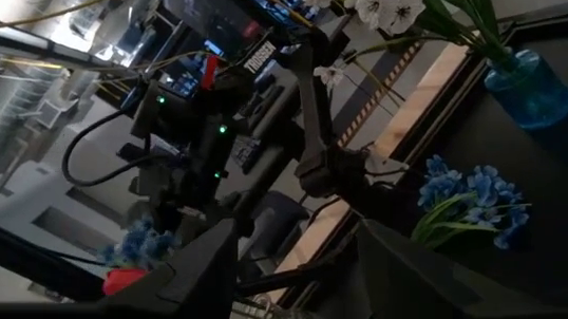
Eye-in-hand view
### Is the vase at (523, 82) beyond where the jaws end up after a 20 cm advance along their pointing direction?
Yes.

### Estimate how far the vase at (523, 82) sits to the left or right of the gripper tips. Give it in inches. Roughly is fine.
11 in right.

